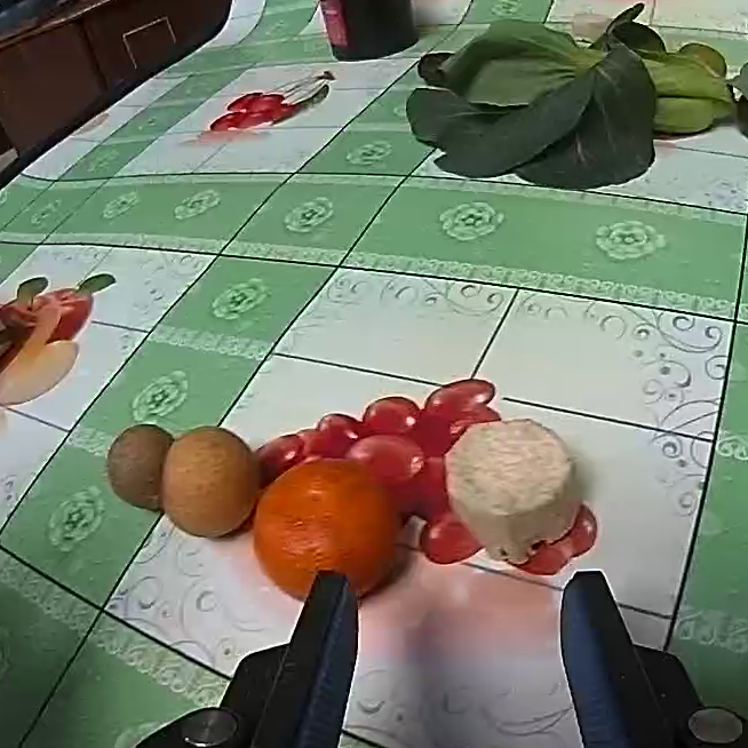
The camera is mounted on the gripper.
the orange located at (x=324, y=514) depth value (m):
0.147
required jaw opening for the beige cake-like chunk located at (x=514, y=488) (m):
0.028
